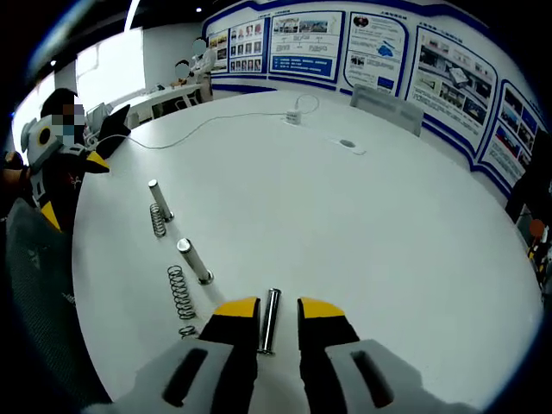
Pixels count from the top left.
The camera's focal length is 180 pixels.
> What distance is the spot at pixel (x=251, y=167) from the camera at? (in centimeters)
29 centimeters
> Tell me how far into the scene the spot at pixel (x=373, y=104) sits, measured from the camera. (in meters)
0.76 meters
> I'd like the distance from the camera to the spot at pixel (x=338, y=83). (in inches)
66 inches
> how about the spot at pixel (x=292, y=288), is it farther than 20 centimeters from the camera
no
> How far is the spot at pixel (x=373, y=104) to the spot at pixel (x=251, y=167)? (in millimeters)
894 millimeters
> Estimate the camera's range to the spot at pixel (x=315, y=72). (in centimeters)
177 centimeters
